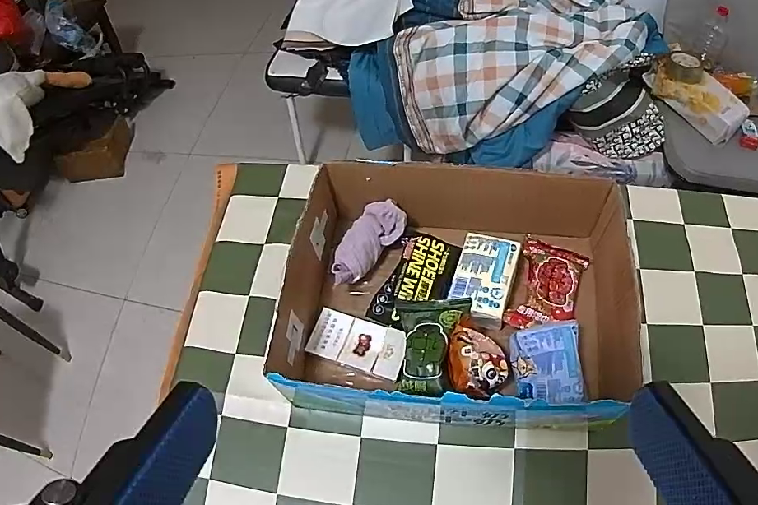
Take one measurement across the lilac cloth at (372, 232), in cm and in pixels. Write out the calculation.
Physical size ≈ 10.4 cm
Opposite edges: (333, 276), (397, 206)
Apparent size = √((397 - 333)² + (276 - 206)²) = 95 px
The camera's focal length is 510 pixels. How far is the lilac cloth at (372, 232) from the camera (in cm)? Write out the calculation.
Depth = focal length · physical size / apparent size = 510 · 10.4 / 95 = 55.8 cm
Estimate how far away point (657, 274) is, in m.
0.575
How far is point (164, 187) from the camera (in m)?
1.587
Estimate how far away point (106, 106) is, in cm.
163.3
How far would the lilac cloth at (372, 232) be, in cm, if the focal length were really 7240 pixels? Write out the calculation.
Depth = focal length · physical size / apparent size = 7240 · 10.4 / 95 = 792.6 cm
